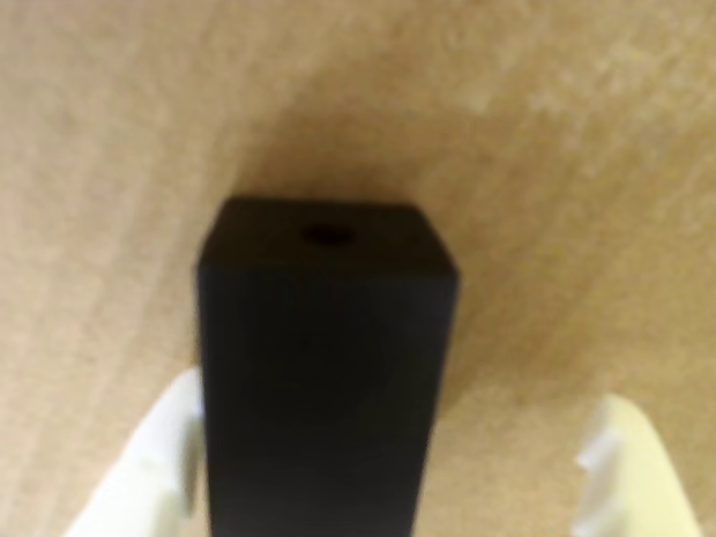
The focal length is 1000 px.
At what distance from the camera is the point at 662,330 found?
0.400 ft

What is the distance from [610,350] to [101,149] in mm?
65

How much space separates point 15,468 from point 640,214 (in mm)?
79

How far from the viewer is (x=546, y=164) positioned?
0.353 feet

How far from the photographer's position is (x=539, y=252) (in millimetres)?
113

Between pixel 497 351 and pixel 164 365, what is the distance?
4.0cm

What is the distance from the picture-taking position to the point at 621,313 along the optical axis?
0.393 feet

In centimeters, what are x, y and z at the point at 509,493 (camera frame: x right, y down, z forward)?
(2.0, 3.0, 13.3)

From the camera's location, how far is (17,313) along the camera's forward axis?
108mm

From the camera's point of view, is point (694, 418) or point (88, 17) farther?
point (694, 418)

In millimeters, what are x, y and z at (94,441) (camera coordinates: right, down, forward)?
(-32, 21, 119)

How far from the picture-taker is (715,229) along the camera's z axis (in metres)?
0.115

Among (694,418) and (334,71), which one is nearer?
(334,71)

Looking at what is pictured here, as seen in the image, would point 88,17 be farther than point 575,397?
No

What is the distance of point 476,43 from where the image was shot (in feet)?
0.327

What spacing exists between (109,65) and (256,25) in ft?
0.048

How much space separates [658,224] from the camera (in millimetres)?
114

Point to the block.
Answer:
(322, 373)
